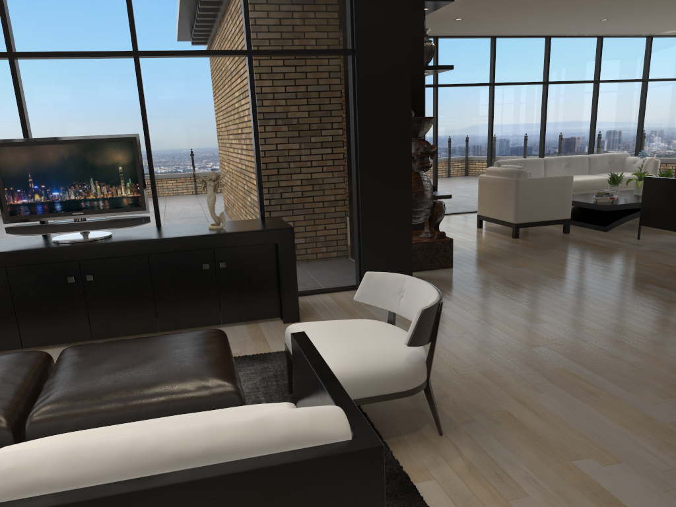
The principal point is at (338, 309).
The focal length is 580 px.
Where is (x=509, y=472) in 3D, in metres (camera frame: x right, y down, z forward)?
(0.72, 0.68, 2.45)

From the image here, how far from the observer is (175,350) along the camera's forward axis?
2.65 meters

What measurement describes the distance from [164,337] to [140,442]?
1.71m

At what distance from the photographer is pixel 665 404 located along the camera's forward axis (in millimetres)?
2968

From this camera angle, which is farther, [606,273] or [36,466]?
[606,273]

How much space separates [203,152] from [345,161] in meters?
1.21

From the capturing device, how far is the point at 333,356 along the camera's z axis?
2573 millimetres

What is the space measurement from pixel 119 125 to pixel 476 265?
3654 millimetres

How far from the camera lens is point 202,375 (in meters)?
2.39

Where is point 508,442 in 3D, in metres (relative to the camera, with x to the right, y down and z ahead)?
(0.78, 0.61, 2.68)

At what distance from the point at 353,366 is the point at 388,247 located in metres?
2.93

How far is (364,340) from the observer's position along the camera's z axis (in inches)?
108

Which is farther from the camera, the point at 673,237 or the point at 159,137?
the point at 673,237

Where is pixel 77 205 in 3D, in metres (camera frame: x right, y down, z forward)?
(-1.86, -0.74, 4.16)

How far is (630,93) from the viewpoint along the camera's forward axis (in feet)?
33.1

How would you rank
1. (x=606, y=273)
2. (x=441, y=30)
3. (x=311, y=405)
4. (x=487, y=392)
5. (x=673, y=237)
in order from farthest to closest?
1. (x=441, y=30)
2. (x=673, y=237)
3. (x=606, y=273)
4. (x=487, y=392)
5. (x=311, y=405)

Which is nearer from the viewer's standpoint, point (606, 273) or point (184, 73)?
point (184, 73)

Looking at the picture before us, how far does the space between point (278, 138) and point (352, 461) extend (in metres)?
4.07

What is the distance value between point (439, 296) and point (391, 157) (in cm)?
274

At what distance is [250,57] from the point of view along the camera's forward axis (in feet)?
15.1

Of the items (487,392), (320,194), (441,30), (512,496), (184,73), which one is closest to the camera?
(512,496)

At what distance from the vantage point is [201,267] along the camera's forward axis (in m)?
4.30

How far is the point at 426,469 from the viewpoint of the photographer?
249 cm
